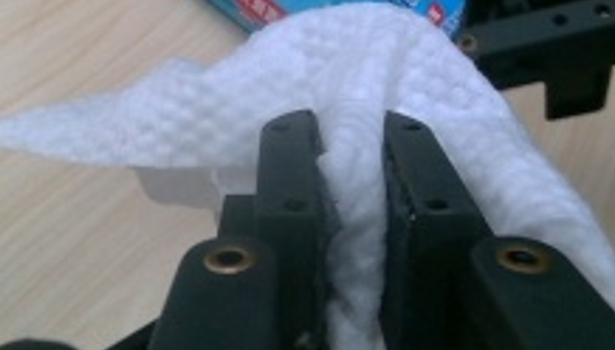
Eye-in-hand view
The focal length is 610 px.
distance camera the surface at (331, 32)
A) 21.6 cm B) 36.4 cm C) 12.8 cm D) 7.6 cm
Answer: C)
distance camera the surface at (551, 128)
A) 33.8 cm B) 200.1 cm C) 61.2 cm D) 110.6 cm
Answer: A)
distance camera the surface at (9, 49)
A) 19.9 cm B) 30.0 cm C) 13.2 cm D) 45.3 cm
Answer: B)
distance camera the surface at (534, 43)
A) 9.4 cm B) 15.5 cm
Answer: B)
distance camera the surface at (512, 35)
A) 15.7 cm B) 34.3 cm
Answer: A)
